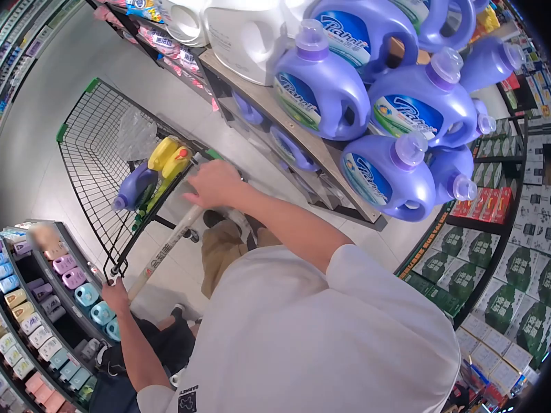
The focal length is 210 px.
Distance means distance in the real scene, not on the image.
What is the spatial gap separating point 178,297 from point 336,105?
1.624 m

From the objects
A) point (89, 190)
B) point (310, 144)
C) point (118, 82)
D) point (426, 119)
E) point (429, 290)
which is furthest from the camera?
point (118, 82)

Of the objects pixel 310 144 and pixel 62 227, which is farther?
pixel 62 227

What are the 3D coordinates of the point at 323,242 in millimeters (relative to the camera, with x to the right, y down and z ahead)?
(84, 63, 360)

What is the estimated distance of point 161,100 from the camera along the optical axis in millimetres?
1550

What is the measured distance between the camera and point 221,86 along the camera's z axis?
78.8 cm

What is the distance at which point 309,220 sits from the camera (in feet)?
1.235

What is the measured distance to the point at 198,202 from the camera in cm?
42.5

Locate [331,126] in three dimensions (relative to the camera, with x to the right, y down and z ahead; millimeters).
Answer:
(129, -182, 443)

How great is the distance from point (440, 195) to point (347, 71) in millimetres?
326

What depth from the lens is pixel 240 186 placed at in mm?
414

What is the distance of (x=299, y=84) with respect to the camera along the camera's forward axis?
0.354 meters

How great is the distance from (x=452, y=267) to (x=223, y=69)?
5.728 feet

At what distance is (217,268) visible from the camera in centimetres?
61.2

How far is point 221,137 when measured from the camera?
1.338 m

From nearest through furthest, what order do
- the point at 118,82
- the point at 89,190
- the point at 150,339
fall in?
the point at 89,190
the point at 150,339
the point at 118,82

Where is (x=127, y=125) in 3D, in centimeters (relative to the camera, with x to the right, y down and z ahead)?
(-72.8, -41.4, 80.5)

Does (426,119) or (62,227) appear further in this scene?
(62,227)

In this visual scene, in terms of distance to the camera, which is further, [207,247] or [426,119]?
[207,247]

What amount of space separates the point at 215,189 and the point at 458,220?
1.984m

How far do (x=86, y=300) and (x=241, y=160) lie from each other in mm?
1731

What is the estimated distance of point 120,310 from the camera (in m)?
0.390

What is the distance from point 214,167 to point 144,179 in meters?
0.525
